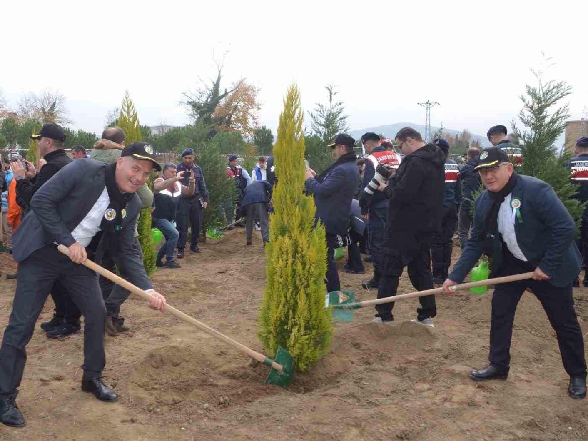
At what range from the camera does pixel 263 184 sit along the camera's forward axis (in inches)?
517

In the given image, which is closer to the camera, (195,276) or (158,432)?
(158,432)

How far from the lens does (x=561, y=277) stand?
4.38 meters

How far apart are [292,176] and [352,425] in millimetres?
2036

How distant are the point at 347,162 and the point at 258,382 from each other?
3.09m

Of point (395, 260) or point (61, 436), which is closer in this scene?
point (61, 436)

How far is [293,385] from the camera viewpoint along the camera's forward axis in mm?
4701

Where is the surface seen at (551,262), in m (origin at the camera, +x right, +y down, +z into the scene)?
(2.04, 0.34, 4.30)

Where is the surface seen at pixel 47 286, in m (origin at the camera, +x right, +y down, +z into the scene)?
(-1.85, 0.49, 3.99)

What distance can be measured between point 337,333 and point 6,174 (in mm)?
9387

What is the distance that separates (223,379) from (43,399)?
1475mm

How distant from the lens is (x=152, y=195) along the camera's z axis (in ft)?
19.1

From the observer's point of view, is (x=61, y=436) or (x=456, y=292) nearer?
(x=61, y=436)

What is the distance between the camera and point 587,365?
5.30 m

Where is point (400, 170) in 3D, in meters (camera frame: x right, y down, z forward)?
(1.20, -0.57, 6.06)

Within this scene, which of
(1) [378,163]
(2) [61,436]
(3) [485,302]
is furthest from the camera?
(1) [378,163]

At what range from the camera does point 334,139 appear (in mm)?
11462

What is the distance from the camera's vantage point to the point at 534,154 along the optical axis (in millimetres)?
7551

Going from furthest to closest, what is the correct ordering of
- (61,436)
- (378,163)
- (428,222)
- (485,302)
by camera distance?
(378,163) → (485,302) → (428,222) → (61,436)

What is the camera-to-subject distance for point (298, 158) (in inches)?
181

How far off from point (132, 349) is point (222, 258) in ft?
20.2

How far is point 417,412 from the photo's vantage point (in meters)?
4.04

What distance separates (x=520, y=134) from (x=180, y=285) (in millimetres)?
5608
